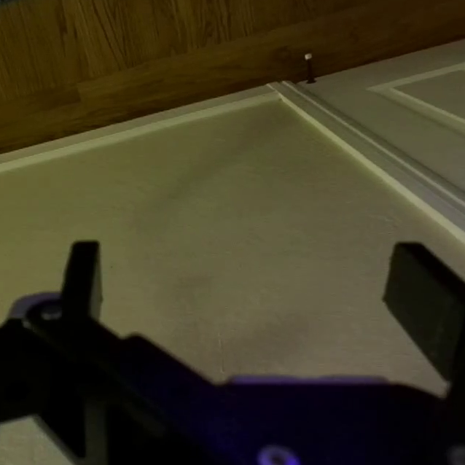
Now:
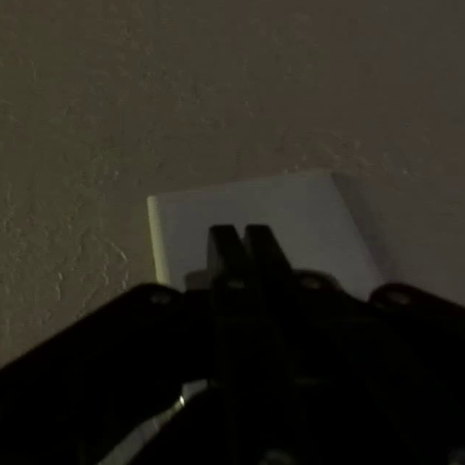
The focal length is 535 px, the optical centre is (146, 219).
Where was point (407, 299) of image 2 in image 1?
on the gripper
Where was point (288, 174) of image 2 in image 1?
out of view
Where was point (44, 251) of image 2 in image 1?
out of view
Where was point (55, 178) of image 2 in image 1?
out of view
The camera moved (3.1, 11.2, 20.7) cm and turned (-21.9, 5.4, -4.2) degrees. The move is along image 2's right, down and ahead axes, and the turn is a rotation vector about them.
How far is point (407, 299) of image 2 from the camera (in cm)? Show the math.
Match in image 1: it moves with the camera, so can't triangulate
Depth ≈ 11.9 cm
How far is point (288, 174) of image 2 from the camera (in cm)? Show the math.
Match in image 1: out of view, so can't triangulate
Depth ≈ 23.7 cm
